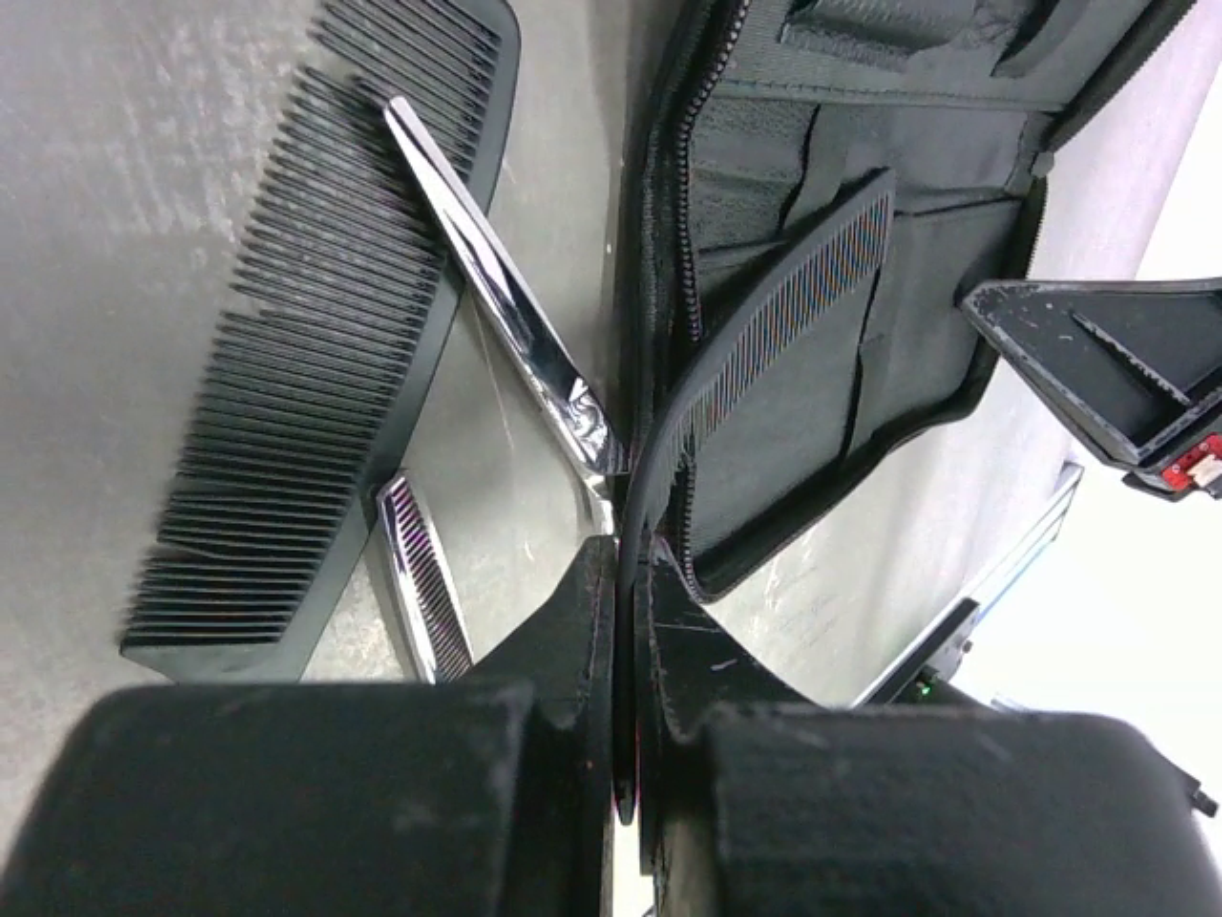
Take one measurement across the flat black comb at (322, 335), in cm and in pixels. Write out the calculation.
True size ≈ 3.5 cm
Endpoints: (228, 305), (434, 371)
Size in the image = sqrt((434 - 228)^2 + (371 - 305)^2) = 216 px
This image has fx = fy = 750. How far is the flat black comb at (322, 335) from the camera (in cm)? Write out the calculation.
Distance = focal length * true size / size in the image = 750 * 3.5 / 216 = 12.2 cm
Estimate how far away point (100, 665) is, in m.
0.112
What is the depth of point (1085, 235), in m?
0.383
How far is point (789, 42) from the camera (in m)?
0.141
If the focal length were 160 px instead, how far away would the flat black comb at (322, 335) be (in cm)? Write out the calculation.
Distance = focal length * true size / size in the image = 160 * 3.5 / 216 = 2.6 cm
